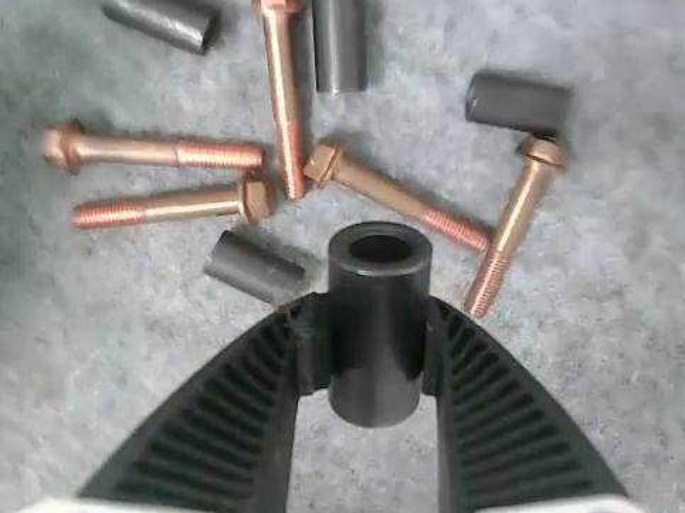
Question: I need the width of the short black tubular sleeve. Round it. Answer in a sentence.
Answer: The real-world width of the short black tubular sleeve is close to 2 cm.

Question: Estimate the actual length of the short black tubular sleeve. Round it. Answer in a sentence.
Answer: Lengthwise, the short black tubular sleeve comes in at around 4 cm.

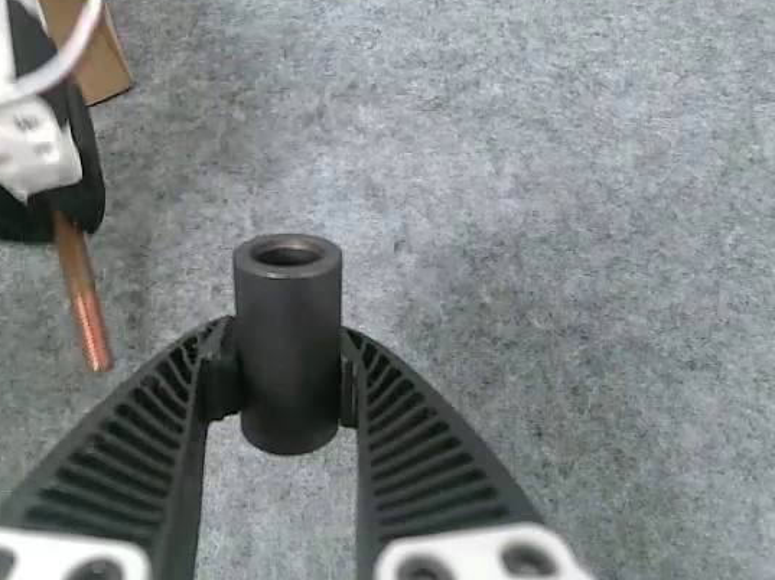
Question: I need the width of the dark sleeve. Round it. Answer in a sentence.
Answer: The real-world width of the dark sleeve is close to 2 cm.

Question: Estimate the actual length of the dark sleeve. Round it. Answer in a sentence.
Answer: Lengthwise, the dark sleeve comes in at around 4 cm.

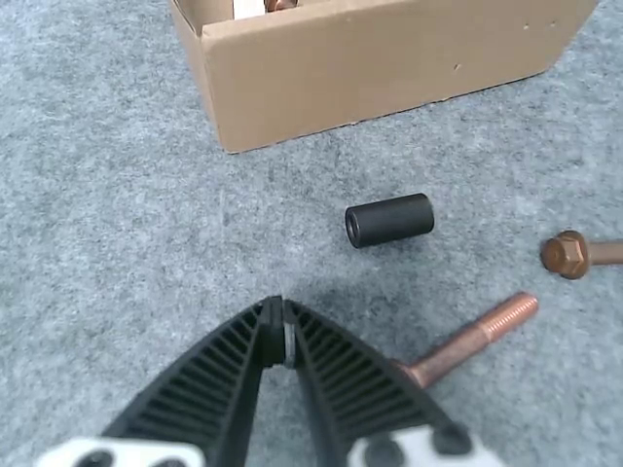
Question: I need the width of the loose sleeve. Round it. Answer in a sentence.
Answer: The real-world width of the loose sleeve is close to 2 cm.

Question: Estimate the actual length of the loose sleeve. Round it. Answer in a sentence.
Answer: Lengthwise, the loose sleeve comes in at around 4 cm.

